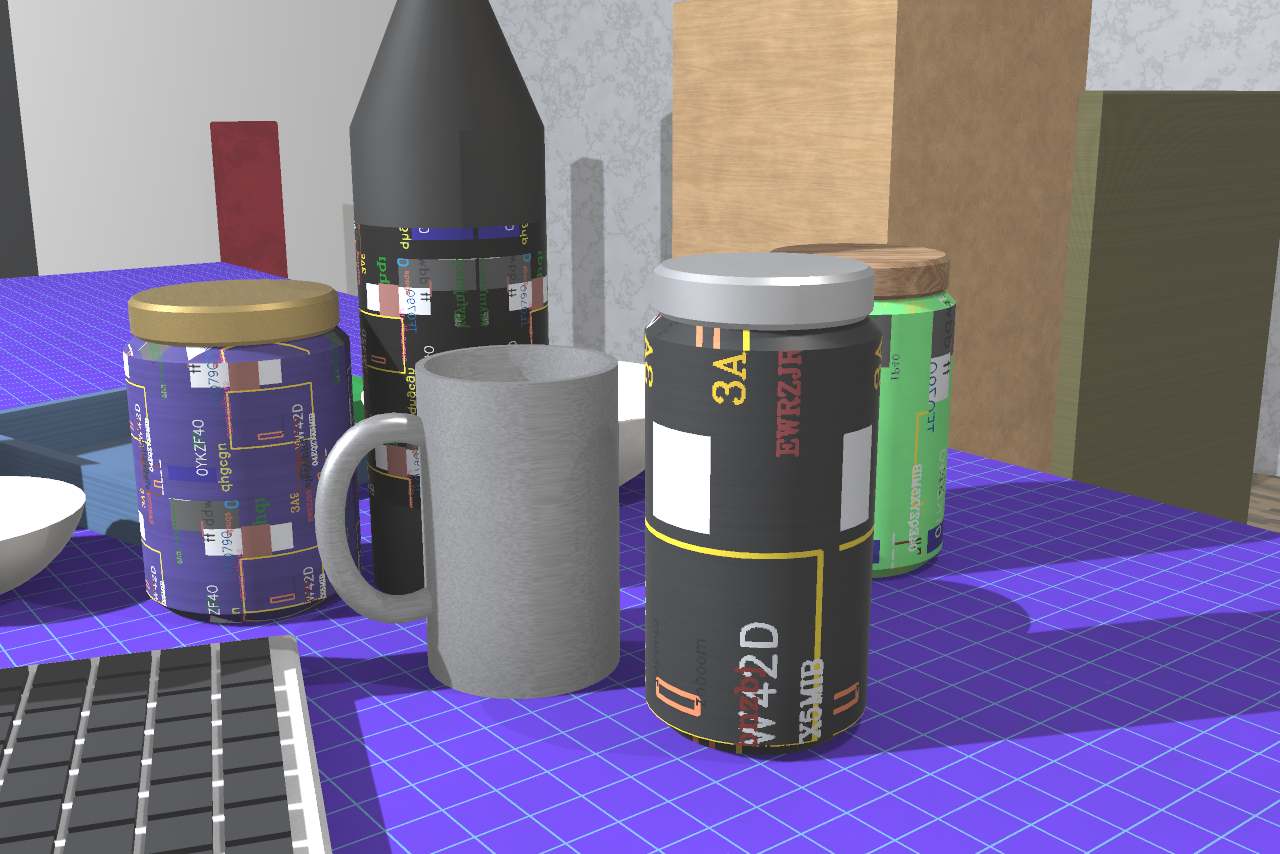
Input: Can you tell how far the surface at (61, 824) is from the camera? Tell me briefly.
Output: The camera is 342 millimetres from the surface at (61, 824).
Input: For the surface at (663, 527) and the surface at (615, 655), whose distance to the camera is larger? Tell me briefly.
Output: That would be the surface at (615, 655).
Input: What's farther from the viewpoint: the mug at (501, 518) or the surface at (506, 10)? Tell me briefly.
Output: I think the surface at (506, 10).
Input: What's the straight distance from the surface at (506, 10) over to the jar at (237, 443)? Tell me briefly.
Output: Straight line: 3928 millimetres.
Input: Tell me how far into the scene the jar at (237, 443) sits, measured from the camera. Tell me briefly.
Output: Somewhere near 487 millimetres.
